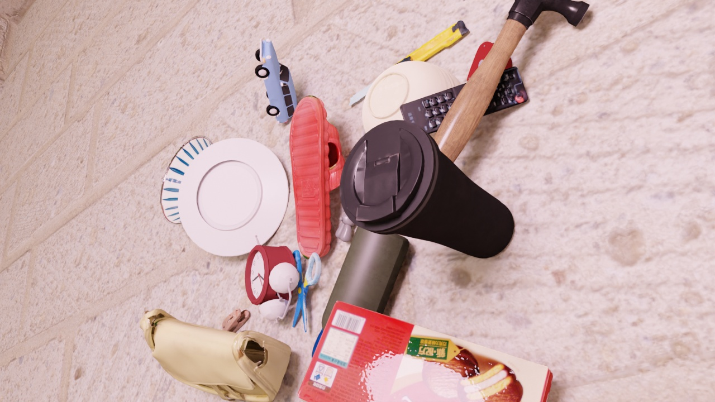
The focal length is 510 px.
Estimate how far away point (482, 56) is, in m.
0.653
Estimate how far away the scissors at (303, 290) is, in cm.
75.0
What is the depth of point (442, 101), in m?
0.623
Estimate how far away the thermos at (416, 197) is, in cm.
53.3
